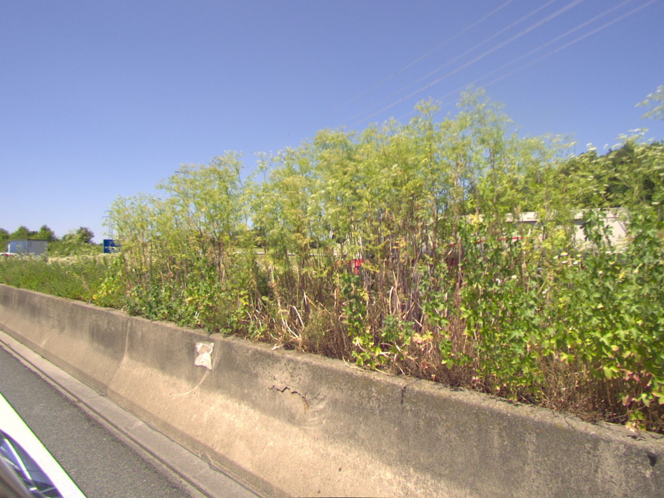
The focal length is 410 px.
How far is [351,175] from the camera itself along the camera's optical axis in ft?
11.4

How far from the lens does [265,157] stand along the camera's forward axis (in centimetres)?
425

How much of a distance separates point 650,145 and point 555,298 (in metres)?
1.11

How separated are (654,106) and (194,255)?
4.44 m

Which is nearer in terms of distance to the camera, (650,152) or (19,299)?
(650,152)

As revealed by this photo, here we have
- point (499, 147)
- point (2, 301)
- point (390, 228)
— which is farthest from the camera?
point (2, 301)

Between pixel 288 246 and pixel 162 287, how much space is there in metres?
2.31

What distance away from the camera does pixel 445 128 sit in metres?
2.97

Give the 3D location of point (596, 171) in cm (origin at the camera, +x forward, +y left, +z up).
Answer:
(219, -143, 40)

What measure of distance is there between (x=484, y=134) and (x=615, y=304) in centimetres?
132

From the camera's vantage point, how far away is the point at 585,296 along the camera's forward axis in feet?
7.63

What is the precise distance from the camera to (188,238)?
15.3ft

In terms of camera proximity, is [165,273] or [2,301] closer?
[165,273]

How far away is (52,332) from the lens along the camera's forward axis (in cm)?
656

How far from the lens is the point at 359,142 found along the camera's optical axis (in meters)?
3.83

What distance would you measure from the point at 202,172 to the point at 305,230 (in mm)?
1886

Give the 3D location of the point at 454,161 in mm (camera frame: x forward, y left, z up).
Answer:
(3103, -924, 643)

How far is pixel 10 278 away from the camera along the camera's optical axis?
9386mm

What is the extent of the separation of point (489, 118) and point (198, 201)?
2.69 meters

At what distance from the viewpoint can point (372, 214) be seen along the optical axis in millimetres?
2899

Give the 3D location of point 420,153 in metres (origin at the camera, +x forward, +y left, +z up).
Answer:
(2.84, -0.61, 0.64)

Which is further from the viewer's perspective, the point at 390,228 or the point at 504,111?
the point at 390,228

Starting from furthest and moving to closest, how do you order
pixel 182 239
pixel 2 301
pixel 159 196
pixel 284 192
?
pixel 2 301
pixel 159 196
pixel 182 239
pixel 284 192
